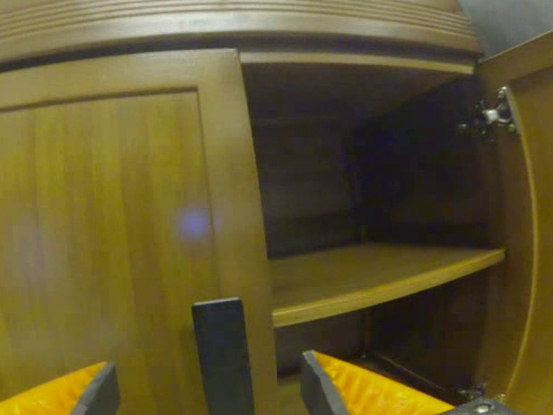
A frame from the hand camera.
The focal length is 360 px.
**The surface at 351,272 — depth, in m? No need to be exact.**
~0.39 m

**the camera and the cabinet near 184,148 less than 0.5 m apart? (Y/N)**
Y

